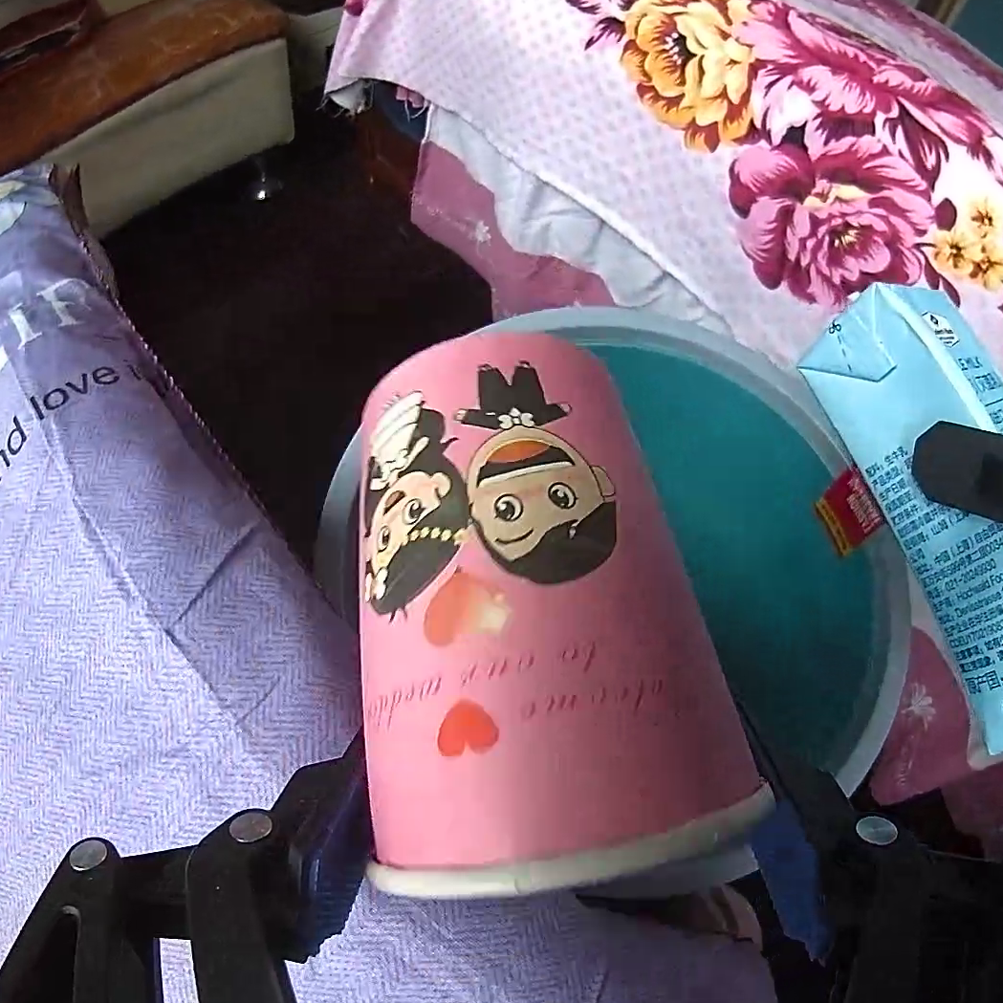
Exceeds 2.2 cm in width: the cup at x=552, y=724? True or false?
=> true
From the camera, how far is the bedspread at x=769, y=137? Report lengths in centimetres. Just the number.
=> 25.7
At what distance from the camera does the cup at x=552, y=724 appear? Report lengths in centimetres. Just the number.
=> 7.2
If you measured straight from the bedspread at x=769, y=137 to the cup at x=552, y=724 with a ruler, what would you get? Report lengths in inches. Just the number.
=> 13.7
